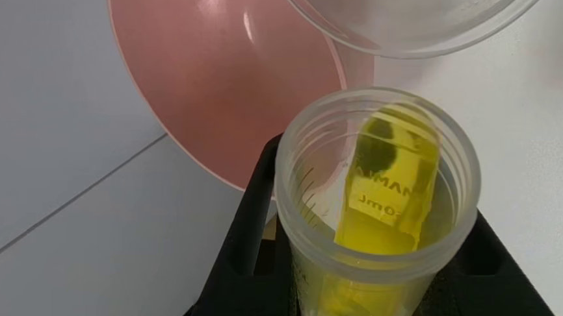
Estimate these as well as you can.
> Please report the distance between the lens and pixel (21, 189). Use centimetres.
31.8cm.
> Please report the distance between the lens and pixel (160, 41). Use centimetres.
25.5cm.
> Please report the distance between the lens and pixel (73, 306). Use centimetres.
43.0cm.
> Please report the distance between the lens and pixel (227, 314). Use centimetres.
7.2cm.
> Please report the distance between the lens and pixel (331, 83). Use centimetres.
25.4cm.
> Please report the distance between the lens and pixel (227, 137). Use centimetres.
27.0cm.
